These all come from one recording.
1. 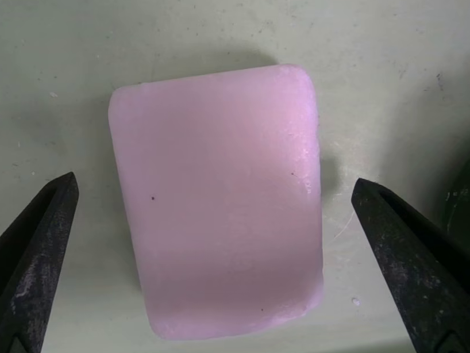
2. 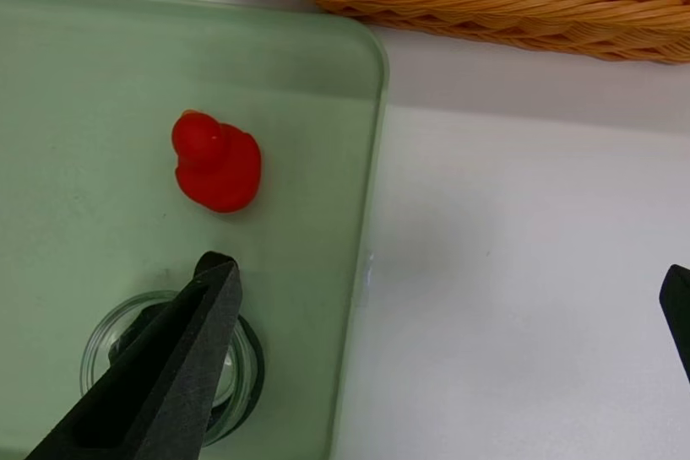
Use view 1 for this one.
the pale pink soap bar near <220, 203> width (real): 5.8 centimetres
